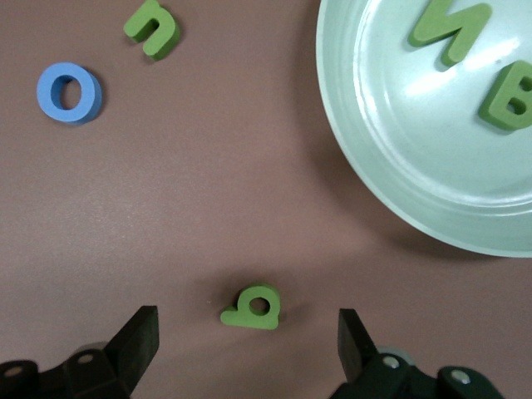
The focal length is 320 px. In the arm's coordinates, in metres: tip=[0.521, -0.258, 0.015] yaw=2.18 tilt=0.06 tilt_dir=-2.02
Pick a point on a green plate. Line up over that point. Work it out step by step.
Green plate: pixel (451, 172)
Going straight down, the gripper lands at: (250, 316)
Gap right in the picture ~ 0.109 m
Gap up in the picture ~ 0.076 m
Picture right, in the arm's axes = (cos(yaw), sin(yaw)) = (cos(2.18), sin(2.18)) = (-0.572, 0.820)
Picture up, in the arm's axes = (-sin(yaw), cos(yaw)) = (-0.820, -0.572)
Move = gap right * picture right + gap up * picture up = 0.109 * (-0.572, 0.820) + 0.076 * (-0.820, -0.572) = (-0.125, 0.046) m
New position = tip + move = (0.521, -0.258) + (-0.125, 0.046) = (0.396, -0.212) m
Length of the move = sqrt((-0.125)**2 + 0.046**2) = 0.133 m
Lined up before the move (within 0.02 m)? 0.133 >= 0.02, so no
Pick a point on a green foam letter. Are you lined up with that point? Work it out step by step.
Green foam letter: pixel (435, 27)
Going straight down, the gripper lands at: (250, 316)
Gap right in the picture ~ 0.098 m
Gap up in the picture ~ 0.150 m
Picture right, in the arm's axes = (cos(yaw), sin(yaw)) = (cos(2.18), sin(2.18)) = (-0.572, 0.820)
Picture up, in the arm's axes = (-sin(yaw), cos(yaw)) = (-0.820, -0.572)
Move = gap right * picture right + gap up * picture up = 0.098 * (-0.572, 0.820) + 0.150 * (-0.820, -0.572) = (-0.179, -0.005) m
New position = tip + move = (0.521, -0.258) + (-0.179, -0.005) = (0.342, -0.263) m
Length of the move = sqrt((-0.179)**2 + (-0.005)**2) = 0.179 m
Lined up (within 0.02 m)? 0.179 >= 0.02, so no
